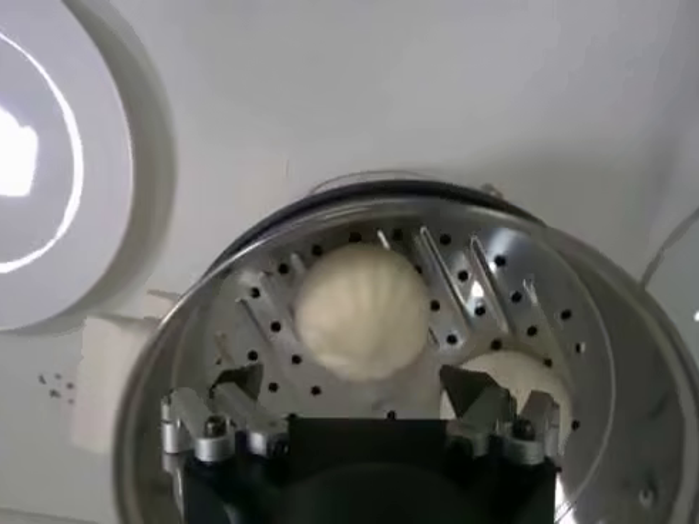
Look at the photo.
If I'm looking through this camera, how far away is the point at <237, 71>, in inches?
15.0 inches
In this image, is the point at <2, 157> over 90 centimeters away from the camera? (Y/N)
N
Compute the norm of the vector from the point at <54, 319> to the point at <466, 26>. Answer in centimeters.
45.4 centimeters
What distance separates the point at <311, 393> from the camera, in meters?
0.301 meters
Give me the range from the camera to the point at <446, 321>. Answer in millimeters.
288 millimeters
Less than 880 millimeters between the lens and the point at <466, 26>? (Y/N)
Y
